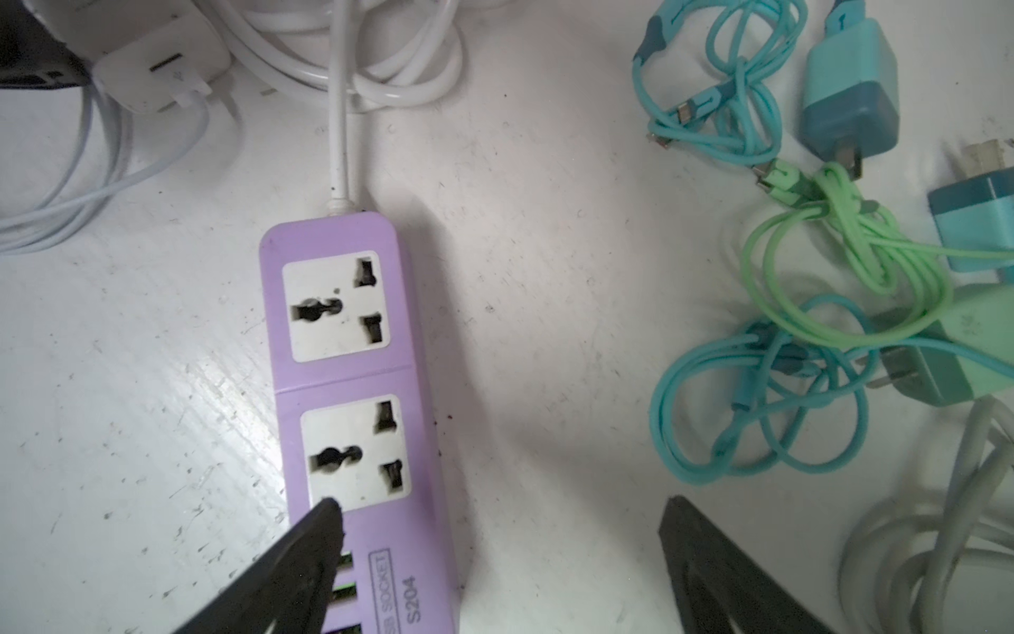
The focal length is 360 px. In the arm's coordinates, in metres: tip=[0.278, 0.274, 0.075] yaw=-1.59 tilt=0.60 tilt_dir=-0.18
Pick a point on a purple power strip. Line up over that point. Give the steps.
Purple power strip: at (403, 573)
Going straight down, the gripper lands at: (485, 452)
Gap right in the picture ≈ -0.030 m
Gap up in the picture ≈ -0.030 m
Picture right, in the arm's axes = (cos(yaw), sin(yaw)) = (cos(-1.59), sin(-1.59)) = (-0.019, -1.000)
Picture up, in the arm's axes = (-sin(yaw), cos(yaw)) = (1.000, -0.019)
Move = gap right × picture right + gap up × picture up = -0.030 × (-0.019, -1.000) + (-0.030) × (1.000, -0.019) = (-0.029, 0.031) m
Goal = tip + move = (0.278, 0.274) + (-0.029, 0.031) = (0.249, 0.305) m
Length of the move = √((-0.029)² + 0.031²) = 0.042 m
Lined up to begin with (within 0.02 m)? 0.042 ≥ 0.02, so no
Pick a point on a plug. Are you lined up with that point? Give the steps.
Plug: at (850, 93)
Going straight down, the gripper lands at: (485, 452)
Gap right in the picture ≈ 0.161 m
Gap up in the picture ≈ 0.150 m
Picture right, in the arm's axes = (cos(yaw), sin(yaw)) = (cos(-1.59), sin(-1.59)) = (-0.019, -1.000)
Picture up, in the arm's axes = (-sin(yaw), cos(yaw)) = (1.000, -0.019)
Move = gap right × picture right + gap up × picture up = 0.161 × (-0.019, -1.000) + 0.150 × (1.000, -0.019) = (0.147, -0.164) m
Goal = tip + move = (0.278, 0.274) + (0.147, -0.164) = (0.425, 0.110) m
Length of the move = √(0.147² + (-0.164)²) = 0.220 m
Lined up (within 0.02 m)? 0.220 ≥ 0.02, so no
